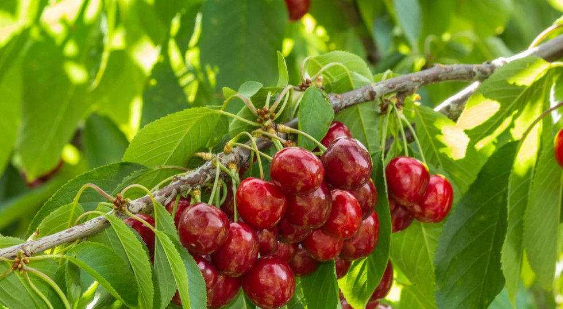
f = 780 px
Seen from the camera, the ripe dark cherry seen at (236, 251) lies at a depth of 0.340 m.
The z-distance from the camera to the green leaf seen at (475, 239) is 0.414 m.
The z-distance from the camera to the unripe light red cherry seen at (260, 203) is 0.340 m.
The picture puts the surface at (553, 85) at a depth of 0.431 m.
